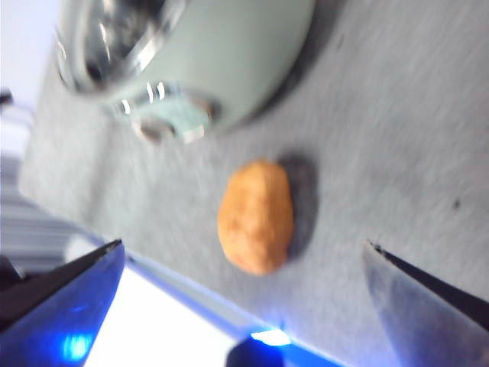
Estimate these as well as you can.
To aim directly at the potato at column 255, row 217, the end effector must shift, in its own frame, down.
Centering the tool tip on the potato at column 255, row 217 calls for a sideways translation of 4 mm to the right.
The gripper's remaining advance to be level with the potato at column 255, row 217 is 124 mm.
